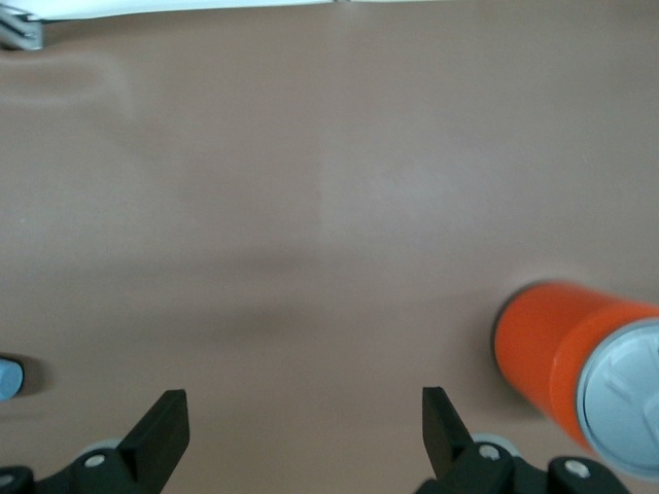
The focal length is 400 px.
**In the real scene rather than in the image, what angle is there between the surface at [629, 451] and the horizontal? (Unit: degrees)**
3°.

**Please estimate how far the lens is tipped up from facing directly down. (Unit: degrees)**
4°.

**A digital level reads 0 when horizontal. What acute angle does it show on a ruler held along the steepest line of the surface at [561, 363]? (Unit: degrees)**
81°.

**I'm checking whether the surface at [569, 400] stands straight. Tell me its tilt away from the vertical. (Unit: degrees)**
12°.

